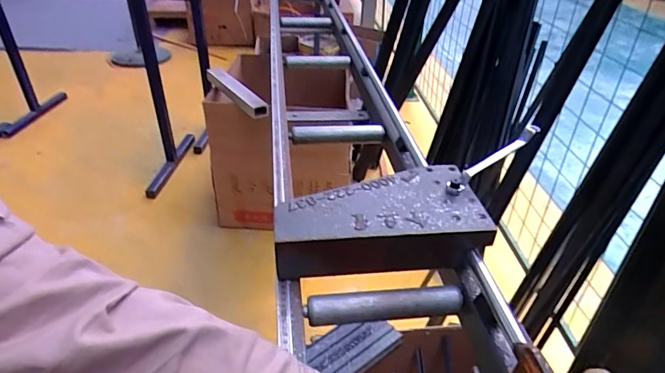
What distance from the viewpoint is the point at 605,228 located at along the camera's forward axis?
0.946 metres

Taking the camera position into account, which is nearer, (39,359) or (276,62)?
(39,359)

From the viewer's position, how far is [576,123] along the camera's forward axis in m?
1.127

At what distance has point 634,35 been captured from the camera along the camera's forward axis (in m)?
0.900

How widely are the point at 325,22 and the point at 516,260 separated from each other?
1041 mm

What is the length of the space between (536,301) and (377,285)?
759 mm

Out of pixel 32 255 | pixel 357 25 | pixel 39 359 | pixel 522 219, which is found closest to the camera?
pixel 39 359

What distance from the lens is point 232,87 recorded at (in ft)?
4.488

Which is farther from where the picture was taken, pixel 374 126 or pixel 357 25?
pixel 357 25

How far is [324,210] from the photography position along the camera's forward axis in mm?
563

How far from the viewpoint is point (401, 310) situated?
0.535m

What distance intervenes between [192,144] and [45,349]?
200.2 centimetres

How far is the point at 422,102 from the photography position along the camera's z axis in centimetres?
253.3

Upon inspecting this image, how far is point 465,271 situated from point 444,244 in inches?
2.39

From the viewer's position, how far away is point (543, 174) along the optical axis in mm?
1354

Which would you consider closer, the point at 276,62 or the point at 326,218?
the point at 326,218

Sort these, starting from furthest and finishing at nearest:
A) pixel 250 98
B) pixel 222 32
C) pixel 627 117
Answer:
pixel 222 32, pixel 250 98, pixel 627 117

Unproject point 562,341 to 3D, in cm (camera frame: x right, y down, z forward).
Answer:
(60.5, 40.8, 114.9)

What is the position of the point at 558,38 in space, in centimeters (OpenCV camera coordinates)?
(66.0, -43.2, 127.5)

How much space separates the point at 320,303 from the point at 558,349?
36.62 inches

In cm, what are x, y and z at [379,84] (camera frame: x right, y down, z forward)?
(11.1, -24.1, 103.2)

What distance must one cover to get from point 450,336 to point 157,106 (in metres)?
1.540

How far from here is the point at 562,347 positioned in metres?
1.150
